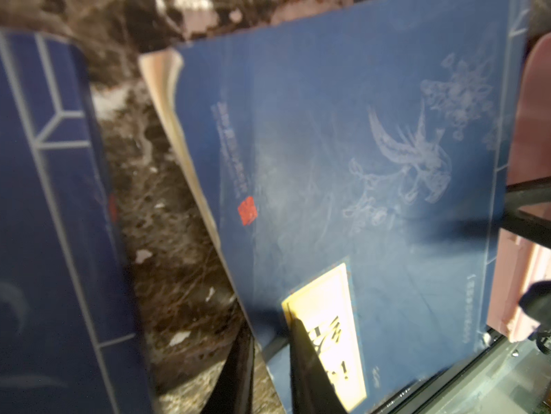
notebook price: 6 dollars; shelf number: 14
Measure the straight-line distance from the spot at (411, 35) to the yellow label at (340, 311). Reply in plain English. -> The 3D distance between the spot at (411, 35) and the yellow label at (340, 311) comes to 0.098 m.
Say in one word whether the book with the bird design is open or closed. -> Closed
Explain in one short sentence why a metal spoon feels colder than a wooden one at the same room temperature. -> Metal conducts heat away from your hand faster than wood does.
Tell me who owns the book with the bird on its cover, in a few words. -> Can't tell from the photo.
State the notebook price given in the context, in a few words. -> 6 dollars
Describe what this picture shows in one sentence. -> A blue book with a pale bird and flower design and a yellow label lies on a dark marbled surface, with another blue item to its left and dark gripper fingers at the edges.
